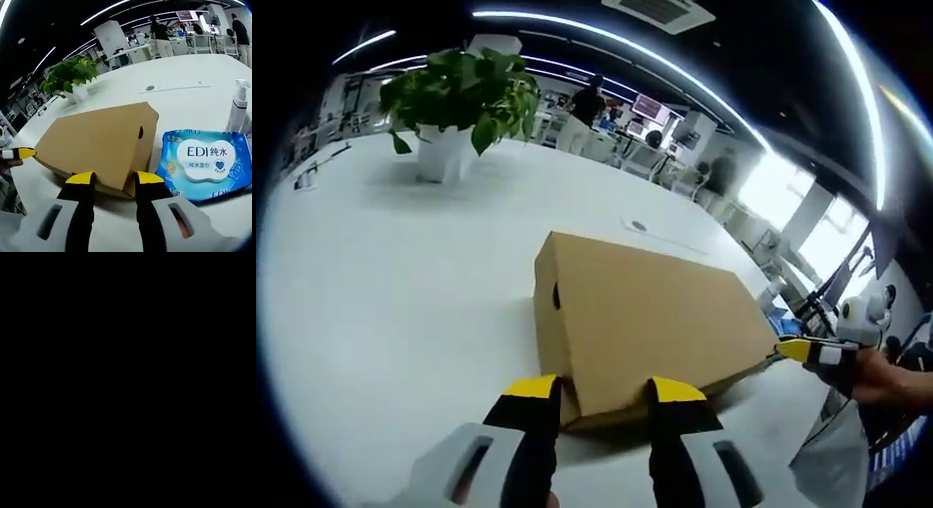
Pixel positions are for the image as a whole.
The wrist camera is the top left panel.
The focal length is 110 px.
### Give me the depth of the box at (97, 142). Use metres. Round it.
Approximately 0.16 m.

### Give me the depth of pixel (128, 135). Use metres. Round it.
Approximately 0.15 m.

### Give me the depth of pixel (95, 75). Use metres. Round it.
Approximately 0.59 m.

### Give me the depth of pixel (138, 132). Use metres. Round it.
Approximately 0.14 m.

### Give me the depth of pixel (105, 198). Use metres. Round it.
Approximately 0.18 m.

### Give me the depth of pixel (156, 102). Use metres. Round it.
Approximately 0.36 m.

